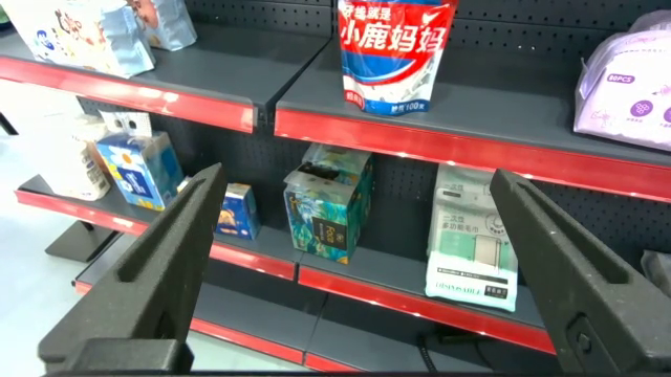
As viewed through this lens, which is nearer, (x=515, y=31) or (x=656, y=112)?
(x=656, y=112)

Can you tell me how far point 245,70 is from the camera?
0.547 m

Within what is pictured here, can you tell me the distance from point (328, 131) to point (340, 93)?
0.239 ft

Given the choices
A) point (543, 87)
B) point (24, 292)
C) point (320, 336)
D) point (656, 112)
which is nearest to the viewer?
point (656, 112)

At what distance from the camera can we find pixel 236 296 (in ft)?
3.323

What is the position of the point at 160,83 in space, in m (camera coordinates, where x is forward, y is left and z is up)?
(0.509, 0.257, 0.170)

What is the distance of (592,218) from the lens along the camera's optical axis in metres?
0.725

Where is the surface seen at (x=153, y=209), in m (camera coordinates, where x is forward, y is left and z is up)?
(0.812, 0.426, -0.032)

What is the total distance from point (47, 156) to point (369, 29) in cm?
80.3

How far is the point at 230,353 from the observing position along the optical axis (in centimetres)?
100.4

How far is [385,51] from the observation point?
421 mm

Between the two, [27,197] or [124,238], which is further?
[124,238]

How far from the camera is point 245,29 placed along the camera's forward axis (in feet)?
2.257

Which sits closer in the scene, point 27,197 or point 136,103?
point 136,103

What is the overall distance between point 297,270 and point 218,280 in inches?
17.36

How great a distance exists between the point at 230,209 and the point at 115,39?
1.149 feet

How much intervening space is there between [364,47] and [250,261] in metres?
0.502

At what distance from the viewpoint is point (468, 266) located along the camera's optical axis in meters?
0.663

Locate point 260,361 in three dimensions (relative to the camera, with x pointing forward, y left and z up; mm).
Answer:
(987, 208, -477)

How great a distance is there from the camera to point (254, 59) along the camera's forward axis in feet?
1.912

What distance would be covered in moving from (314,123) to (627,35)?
15.24 inches

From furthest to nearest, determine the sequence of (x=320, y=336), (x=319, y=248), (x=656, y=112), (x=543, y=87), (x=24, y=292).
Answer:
(x=24, y=292) > (x=320, y=336) > (x=319, y=248) > (x=543, y=87) > (x=656, y=112)

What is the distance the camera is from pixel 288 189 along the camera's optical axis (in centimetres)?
63.8
